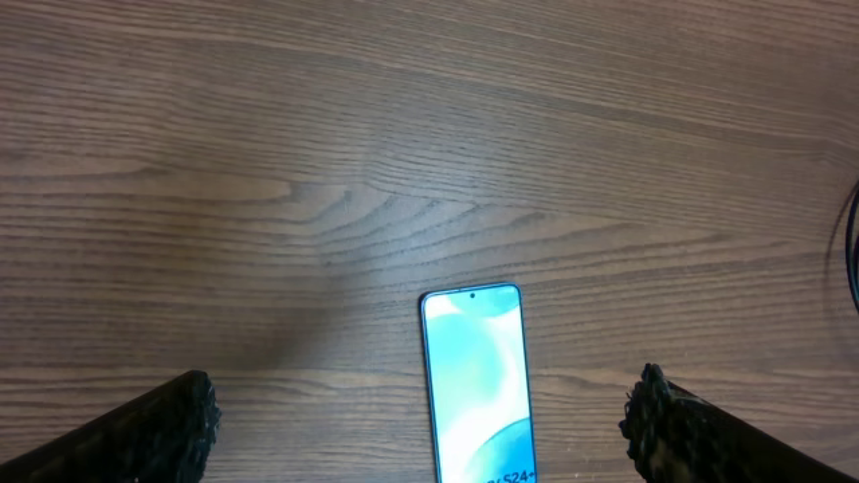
tool tip to the phone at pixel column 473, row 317, distance please
Answer in a sentence.
Answer: The phone is located 0.217 meters from the end effector's fingertips.
